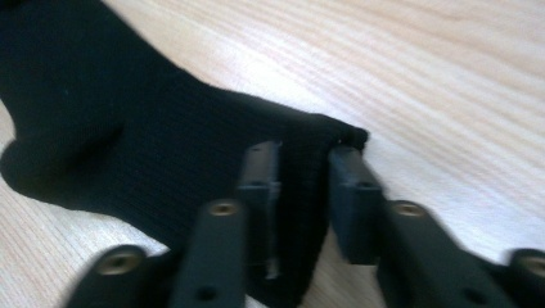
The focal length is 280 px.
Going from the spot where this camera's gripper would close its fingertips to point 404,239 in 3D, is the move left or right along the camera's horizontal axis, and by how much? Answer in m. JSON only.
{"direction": "right", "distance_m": 0.019}

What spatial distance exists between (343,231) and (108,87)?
154 millimetres

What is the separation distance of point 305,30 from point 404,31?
54 mm

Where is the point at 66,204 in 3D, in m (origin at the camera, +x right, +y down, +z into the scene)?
(-0.092, 0.022, 0.124)

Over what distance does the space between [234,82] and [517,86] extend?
13.8cm

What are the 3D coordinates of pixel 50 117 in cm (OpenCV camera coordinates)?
(-12.3, -2.1, 15.4)

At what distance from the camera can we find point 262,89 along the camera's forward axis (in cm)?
15.0

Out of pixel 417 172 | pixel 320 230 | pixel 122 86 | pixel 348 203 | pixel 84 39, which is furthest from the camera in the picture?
pixel 84 39

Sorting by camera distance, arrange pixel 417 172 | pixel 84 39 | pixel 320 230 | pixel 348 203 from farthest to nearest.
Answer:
pixel 84 39 > pixel 417 172 > pixel 320 230 > pixel 348 203

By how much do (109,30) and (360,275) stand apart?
0.20 metres

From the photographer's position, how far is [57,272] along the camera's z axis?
127 mm

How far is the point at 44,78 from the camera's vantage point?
0.561 ft

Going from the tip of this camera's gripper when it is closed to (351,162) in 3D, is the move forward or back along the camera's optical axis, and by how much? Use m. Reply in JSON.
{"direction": "back", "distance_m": 0.027}

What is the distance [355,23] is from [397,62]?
35mm

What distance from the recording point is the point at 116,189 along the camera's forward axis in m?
0.12

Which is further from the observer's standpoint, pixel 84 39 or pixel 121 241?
pixel 84 39

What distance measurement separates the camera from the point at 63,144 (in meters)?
0.12

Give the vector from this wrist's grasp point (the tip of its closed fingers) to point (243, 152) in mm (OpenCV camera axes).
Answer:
(-21, -9, 6)

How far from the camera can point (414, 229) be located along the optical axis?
6.2 centimetres

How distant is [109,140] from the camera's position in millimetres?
136

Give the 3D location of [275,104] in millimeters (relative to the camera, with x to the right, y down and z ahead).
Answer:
(2, -26, 142)

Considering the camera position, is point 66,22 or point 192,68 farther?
point 66,22

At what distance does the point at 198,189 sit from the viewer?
113mm

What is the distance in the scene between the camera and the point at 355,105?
13.7 cm

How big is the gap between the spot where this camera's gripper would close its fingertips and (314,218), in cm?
2.4

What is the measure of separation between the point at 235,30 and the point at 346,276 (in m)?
0.15
